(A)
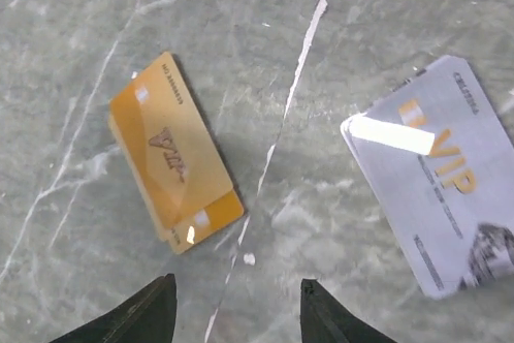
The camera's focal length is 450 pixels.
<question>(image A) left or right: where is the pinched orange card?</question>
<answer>Left.</answer>
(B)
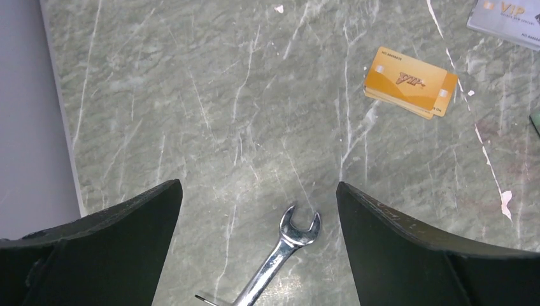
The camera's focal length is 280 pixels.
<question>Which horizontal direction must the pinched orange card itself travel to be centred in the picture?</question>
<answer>Left.</answer>
